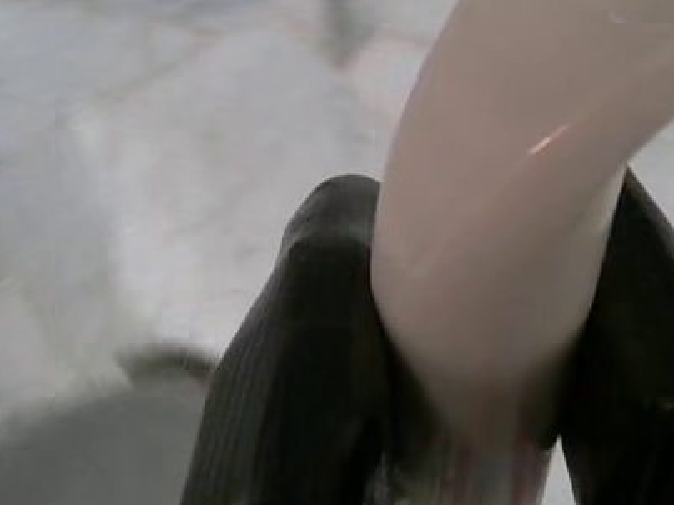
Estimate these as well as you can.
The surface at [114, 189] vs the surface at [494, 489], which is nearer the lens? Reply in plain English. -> The nearer one is the surface at [494, 489].
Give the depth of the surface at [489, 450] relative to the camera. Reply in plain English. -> Around 6.9cm.
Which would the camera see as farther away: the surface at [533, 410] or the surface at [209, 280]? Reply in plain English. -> Farther: the surface at [209, 280]
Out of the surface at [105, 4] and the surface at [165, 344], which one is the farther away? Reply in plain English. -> The surface at [105, 4] is further.
